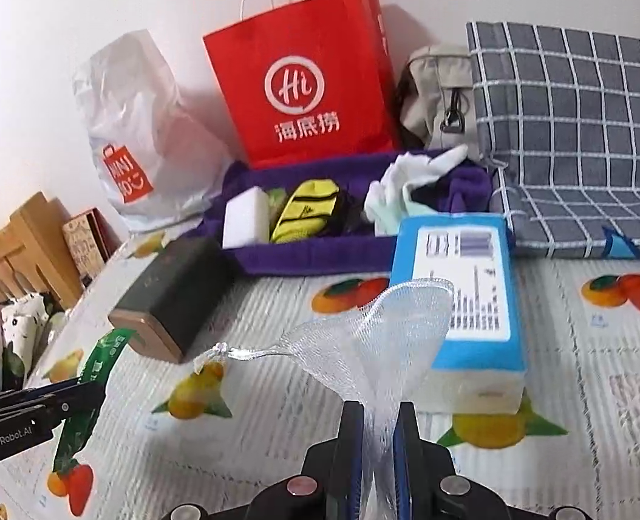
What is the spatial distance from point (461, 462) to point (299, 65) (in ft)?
1.590

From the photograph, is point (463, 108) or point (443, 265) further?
point (463, 108)

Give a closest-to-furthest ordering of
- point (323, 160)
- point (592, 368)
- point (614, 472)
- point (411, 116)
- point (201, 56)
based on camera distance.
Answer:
1. point (614, 472)
2. point (592, 368)
3. point (411, 116)
4. point (323, 160)
5. point (201, 56)

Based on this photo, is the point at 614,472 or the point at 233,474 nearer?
the point at 614,472

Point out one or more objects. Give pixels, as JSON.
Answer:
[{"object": "clear mesh pouch", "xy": [383, 330]}]

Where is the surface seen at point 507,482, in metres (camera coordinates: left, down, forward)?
(-0.108, 0.130, 0.172)

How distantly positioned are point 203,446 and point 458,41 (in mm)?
616

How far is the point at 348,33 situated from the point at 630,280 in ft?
1.401

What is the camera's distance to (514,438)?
193 millimetres

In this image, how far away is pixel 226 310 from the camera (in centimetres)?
38.3

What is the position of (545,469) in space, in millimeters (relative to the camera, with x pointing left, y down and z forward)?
(-134, 124, 168)

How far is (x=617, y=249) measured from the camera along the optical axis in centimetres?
27.2

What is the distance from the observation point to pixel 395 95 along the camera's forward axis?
518mm

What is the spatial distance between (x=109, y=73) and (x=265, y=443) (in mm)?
514

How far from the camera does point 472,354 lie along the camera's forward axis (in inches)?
7.59

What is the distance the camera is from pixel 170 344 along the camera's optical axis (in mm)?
329

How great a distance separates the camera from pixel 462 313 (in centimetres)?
21.6

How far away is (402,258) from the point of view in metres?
0.274
